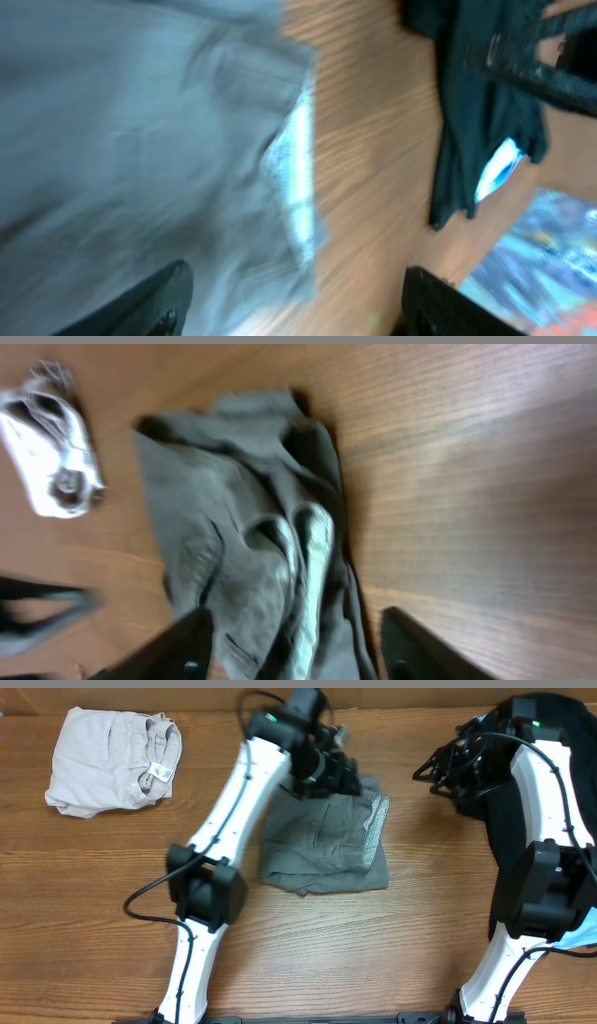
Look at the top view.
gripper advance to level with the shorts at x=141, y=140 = 0.126 meters.
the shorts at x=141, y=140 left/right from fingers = 0.109 meters to the left.
